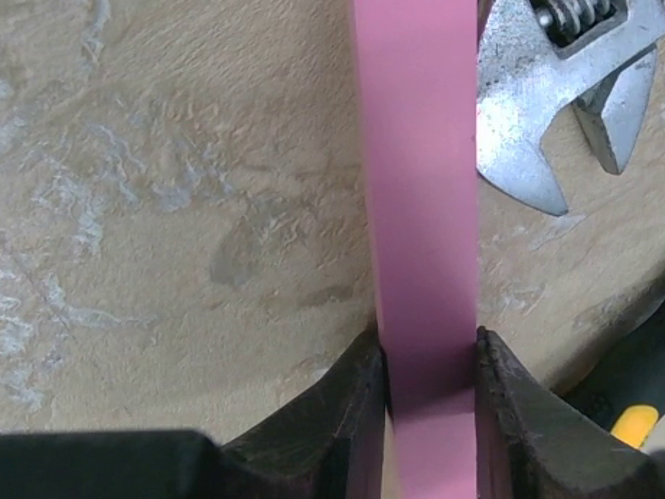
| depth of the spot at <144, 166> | 0.121 meters. |
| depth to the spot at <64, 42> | 0.108 meters. |
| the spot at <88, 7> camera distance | 0.107 meters. |
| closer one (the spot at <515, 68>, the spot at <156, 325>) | The spot at <515, 68>. |
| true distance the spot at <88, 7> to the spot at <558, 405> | 0.097 meters. |
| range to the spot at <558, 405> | 0.091 meters. |
